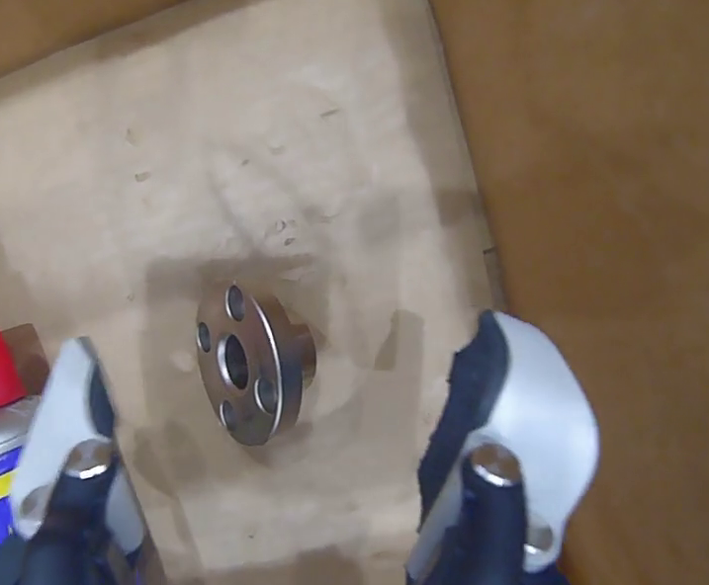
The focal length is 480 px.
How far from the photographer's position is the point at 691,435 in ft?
0.310

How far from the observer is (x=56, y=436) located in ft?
0.273

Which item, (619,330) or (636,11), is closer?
(636,11)

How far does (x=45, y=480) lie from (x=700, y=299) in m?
0.119

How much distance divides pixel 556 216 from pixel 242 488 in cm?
14.4

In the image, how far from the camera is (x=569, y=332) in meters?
0.135

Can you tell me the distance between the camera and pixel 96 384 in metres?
0.094

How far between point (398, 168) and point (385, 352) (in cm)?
6.5

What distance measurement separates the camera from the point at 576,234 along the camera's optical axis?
0.118 metres

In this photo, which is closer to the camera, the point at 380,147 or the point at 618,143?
the point at 618,143

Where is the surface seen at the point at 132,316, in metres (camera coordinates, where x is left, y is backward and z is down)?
(0.085, -0.170, 0.009)

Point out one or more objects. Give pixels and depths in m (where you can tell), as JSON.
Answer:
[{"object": "metal flange", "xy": [250, 376]}, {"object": "box", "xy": [644, 226], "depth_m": 0.094}]

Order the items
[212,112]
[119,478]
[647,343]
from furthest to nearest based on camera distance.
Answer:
[212,112] > [647,343] > [119,478]

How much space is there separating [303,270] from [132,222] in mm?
66

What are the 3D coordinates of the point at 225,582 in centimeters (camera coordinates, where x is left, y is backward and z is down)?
(5.3, -18.0, 12.3)

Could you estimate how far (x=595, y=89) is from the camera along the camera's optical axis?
0.317ft

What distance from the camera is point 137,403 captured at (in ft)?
0.567

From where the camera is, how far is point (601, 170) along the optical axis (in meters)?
0.102
